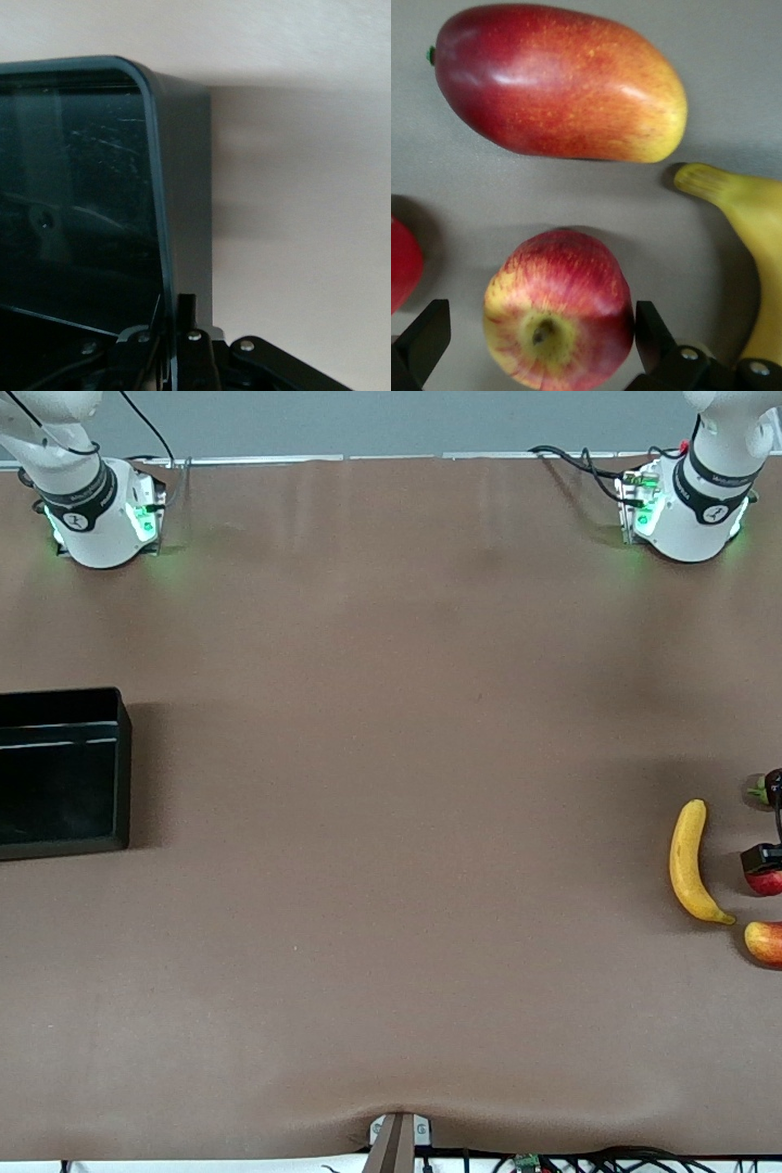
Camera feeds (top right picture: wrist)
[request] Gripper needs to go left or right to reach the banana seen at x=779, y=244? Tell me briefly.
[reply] With respect to the fingers, the banana seen at x=779, y=244 is located on the right.
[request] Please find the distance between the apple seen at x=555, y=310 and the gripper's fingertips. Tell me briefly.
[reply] From the end effector fingertips to the apple seen at x=555, y=310 it is 37 mm.
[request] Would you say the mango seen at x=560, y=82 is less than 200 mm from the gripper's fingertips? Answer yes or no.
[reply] Yes.
